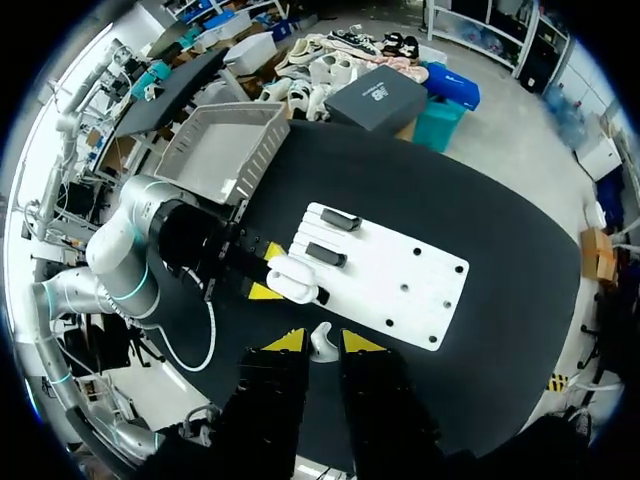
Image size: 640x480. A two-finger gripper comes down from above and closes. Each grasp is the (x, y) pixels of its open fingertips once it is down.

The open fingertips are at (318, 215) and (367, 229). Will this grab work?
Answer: Yes

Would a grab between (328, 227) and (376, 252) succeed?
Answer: No

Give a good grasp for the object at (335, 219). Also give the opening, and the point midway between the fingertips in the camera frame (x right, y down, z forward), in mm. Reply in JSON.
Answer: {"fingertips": [[337, 234], [346, 212]], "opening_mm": 41, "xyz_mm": [29, -46, 344]}

